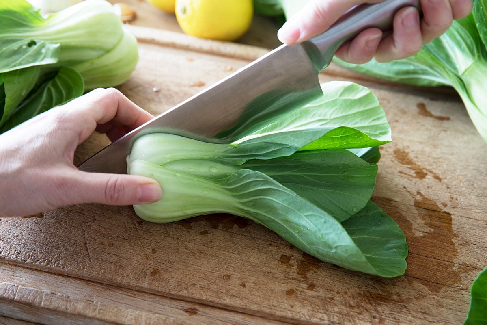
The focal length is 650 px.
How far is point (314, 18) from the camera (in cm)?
42.4
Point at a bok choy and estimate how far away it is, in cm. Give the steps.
Position in the image: (287, 178)
Edges: (127, 157), (372, 190)
Span in pixels = sqrt((372 - 127)^2 + (190 - 157)^2) = 247 px
Physical span ≈ 16.9 cm
Distance from the camera = focal length * physical span / span in pixels = 650 * 16.9 / 247 = 44.5 cm
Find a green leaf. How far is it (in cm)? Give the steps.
Position in the image: (277, 215)
Edges: (131, 173), (406, 253)
Span in pixels = sqrt((406 - 131)^2 + (253 - 173)^2) = 286 px
Physical span ≈ 19.1 cm
Distance from the camera = focal length * physical span / span in pixels = 650 * 19.1 / 286 = 43.4 cm
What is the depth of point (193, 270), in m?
0.433
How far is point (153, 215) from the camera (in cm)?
44.4
